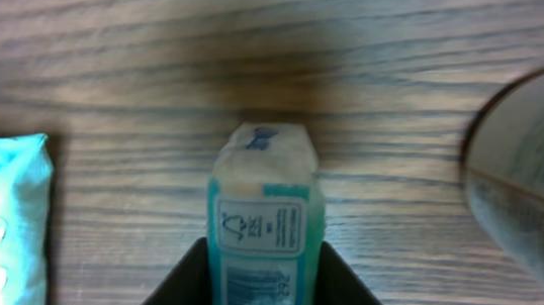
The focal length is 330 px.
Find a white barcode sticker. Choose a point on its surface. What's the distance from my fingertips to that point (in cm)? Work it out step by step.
Where the fingertips would meet: pixel (273, 257), depth ≈ 9.5 cm
White barcode sticker: pixel (260, 281), depth ≈ 7.1 cm
Ahead = object depth - fingertip depth = 7.1 - 9.5 = -2.4 cm
Right of the fingertips ≈ -0.3 cm
Down from the fingertips ≈ -0.3 cm
Distance = √(ahead² + right² + down²) = √((-2.4)² + (-0.3)² + (-0.3)²) = 2.4 cm
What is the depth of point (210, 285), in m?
0.08
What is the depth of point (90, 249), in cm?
13.2
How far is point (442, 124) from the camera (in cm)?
11.2
